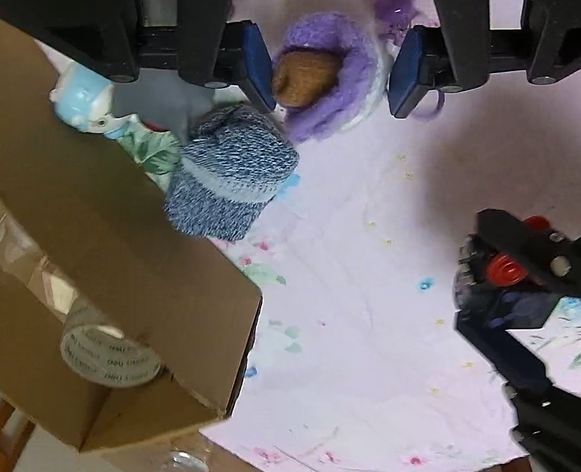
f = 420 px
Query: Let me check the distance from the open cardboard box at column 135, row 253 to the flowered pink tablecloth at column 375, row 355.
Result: Approx. 196 millimetres.
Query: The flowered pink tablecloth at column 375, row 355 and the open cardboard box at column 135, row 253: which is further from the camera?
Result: The flowered pink tablecloth.
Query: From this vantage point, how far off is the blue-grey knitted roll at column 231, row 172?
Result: Approx. 203 millimetres.
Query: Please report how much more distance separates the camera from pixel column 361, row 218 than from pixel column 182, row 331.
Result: Approx. 36 millimetres.
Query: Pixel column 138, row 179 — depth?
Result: Approx. 250 millimetres.
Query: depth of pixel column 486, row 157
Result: Approx. 218 millimetres.
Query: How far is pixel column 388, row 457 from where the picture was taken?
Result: Approx. 403 millimetres.
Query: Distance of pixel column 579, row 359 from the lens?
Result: Approx. 291 millimetres.
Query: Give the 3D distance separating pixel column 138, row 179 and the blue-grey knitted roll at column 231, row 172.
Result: Approx. 80 millimetres.
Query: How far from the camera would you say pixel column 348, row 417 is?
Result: Approx. 368 millimetres.
